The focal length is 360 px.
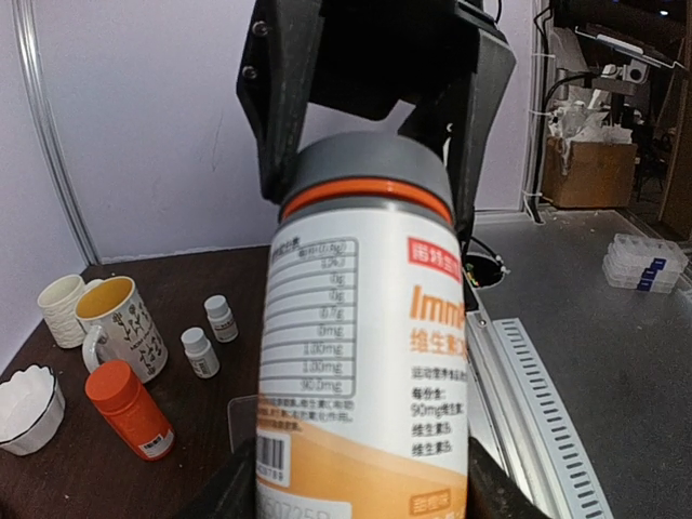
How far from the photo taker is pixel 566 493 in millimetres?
248

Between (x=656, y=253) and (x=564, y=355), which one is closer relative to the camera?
(x=564, y=355)

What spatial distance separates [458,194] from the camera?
0.361ft

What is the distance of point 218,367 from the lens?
1.375ft

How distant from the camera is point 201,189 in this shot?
67.8 centimetres

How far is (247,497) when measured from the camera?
0.241 feet

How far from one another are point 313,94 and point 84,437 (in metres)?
0.45

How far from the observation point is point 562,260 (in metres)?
0.56

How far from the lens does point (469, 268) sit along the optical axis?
55.8 cm

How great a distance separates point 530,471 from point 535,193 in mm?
585

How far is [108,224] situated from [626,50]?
3.549ft

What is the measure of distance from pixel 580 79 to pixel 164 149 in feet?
2.71

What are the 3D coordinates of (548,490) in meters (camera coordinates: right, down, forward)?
(0.173, 0.197, 0.255)

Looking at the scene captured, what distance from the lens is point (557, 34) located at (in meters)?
0.50

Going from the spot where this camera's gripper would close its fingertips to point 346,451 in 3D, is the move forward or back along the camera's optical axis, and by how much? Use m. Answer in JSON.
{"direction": "back", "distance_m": 0.031}

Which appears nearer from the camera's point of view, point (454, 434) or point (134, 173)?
point (454, 434)

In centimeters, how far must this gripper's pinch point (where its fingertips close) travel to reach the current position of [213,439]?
31.2

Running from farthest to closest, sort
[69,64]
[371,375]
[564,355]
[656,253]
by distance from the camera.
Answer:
[69,64]
[656,253]
[564,355]
[371,375]

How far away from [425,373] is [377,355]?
0.034 feet

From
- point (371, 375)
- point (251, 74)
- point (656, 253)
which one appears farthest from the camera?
point (656, 253)

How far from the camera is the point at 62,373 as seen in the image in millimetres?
413

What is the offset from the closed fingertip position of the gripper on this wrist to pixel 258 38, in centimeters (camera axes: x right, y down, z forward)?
(-3.8, -14.0, 2.1)

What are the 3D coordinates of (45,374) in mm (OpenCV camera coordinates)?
(-422, 141, 357)

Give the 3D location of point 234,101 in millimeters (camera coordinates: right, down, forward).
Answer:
(-223, -309, 591)

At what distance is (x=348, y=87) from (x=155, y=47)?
0.62 metres

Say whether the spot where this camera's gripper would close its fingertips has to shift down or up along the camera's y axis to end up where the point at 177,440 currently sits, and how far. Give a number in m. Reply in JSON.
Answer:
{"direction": "down", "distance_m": 0.131}

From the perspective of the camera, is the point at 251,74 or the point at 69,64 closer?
the point at 251,74
